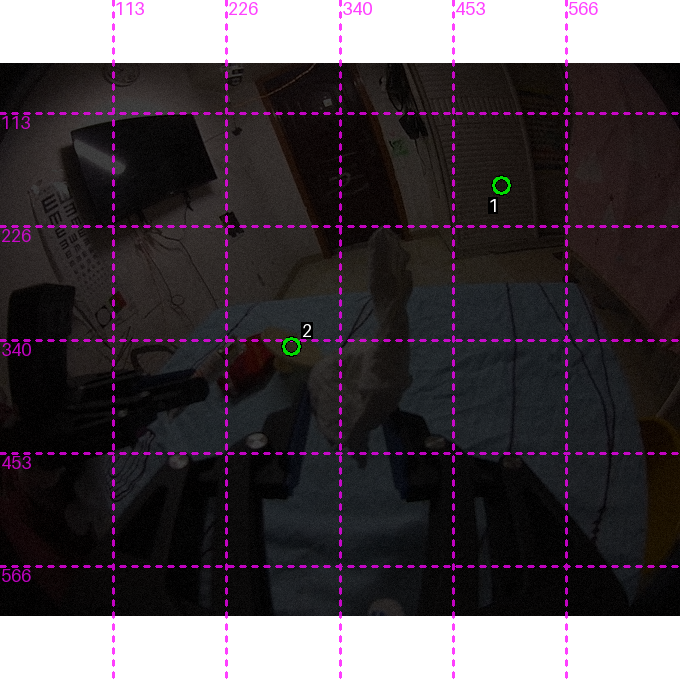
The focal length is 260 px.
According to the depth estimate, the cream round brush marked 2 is 0.252 m from the camera.
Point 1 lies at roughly 1.433 m from the camera.
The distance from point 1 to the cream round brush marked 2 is 1.993 m.
